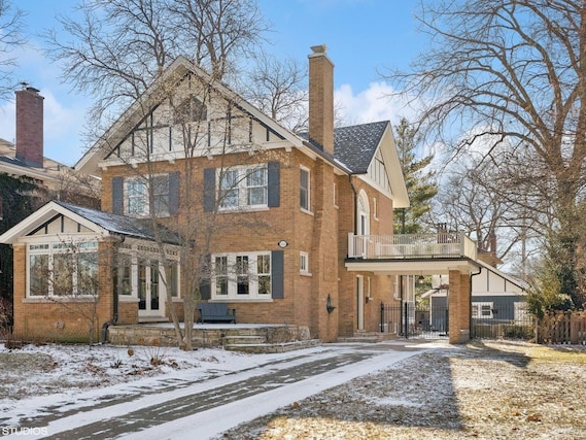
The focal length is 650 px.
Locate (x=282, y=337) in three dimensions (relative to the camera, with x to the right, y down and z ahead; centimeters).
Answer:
(-30, 346, 1922)

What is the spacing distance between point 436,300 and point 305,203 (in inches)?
1036

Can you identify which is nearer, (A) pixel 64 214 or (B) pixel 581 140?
(B) pixel 581 140

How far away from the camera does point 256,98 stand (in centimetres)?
2106

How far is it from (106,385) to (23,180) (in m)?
17.3

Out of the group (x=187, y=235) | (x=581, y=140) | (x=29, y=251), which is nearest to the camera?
(x=581, y=140)

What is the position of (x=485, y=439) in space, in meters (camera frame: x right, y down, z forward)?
(2.19, 2.49, 7.40)

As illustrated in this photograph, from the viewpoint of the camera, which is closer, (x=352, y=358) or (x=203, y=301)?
(x=352, y=358)

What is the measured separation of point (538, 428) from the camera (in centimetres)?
803

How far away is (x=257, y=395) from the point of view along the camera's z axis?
10664 millimetres

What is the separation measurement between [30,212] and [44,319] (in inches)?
332

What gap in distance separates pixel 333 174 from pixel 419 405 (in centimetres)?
1536

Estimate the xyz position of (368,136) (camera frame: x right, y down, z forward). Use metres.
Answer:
(3.22, -3.57, 27.89)

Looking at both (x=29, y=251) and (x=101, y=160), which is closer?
(x=29, y=251)

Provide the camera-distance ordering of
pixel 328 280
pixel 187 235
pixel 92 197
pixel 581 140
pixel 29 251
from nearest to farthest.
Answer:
1. pixel 581 140
2. pixel 187 235
3. pixel 29 251
4. pixel 328 280
5. pixel 92 197

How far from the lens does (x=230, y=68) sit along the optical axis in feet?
58.0

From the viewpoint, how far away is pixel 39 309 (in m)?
19.4

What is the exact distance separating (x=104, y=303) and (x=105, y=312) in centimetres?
27

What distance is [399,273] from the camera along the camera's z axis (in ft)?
87.4

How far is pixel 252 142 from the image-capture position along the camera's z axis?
19.0 meters

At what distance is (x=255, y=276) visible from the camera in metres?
20.8

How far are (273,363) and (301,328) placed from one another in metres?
5.40

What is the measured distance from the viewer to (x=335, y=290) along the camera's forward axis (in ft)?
79.0
